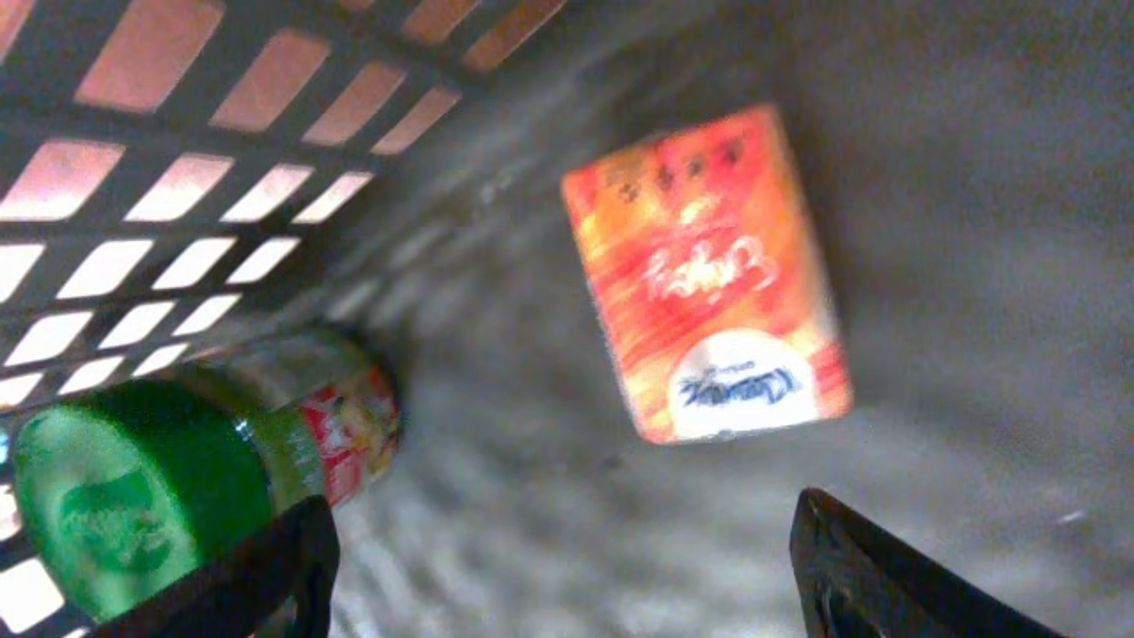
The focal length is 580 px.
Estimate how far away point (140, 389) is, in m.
0.151
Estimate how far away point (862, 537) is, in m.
0.078
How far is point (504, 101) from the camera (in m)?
0.172
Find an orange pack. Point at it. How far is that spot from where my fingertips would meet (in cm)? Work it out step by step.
Where the fingertips would meet: at (563, 524), depth ≈ 9.5 cm
Orange pack: at (691, 227), depth ≈ 14.3 cm
Forward = object depth − fingertip depth = 14.3 − 9.5 = 4.8 cm
Right of the fingertips ≈ 3.1 cm
Down from the fingertips ≈ -5.7 cm
Straight-line distance = √(forward² + right² + down²) = √(4.8² + 3.1² + (-5.7)²) = 8.1 cm
